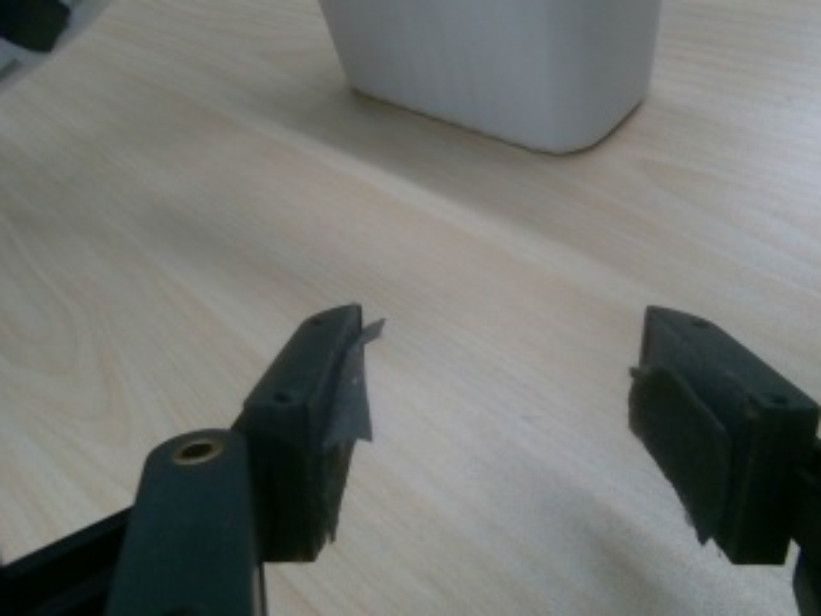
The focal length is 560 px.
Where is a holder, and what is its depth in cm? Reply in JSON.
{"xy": [499, 65], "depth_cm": 20.7}
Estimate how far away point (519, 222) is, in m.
0.20
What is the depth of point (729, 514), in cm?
7.1
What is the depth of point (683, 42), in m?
0.26
